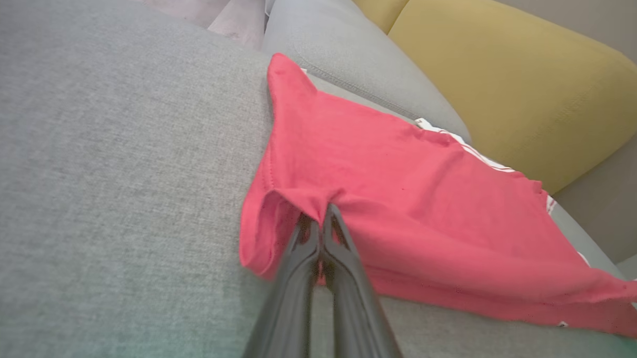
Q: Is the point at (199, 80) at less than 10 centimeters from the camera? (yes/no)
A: No
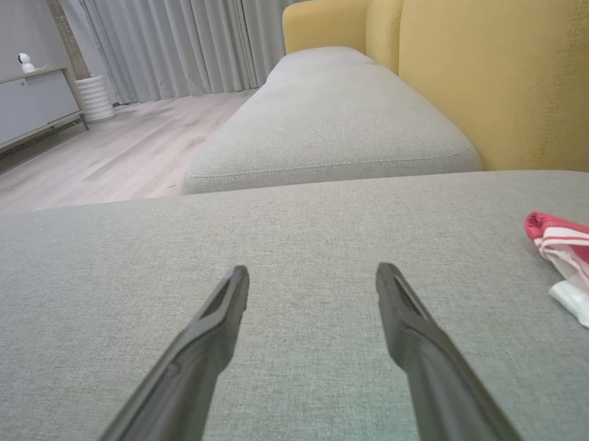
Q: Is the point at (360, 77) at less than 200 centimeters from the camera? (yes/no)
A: Yes
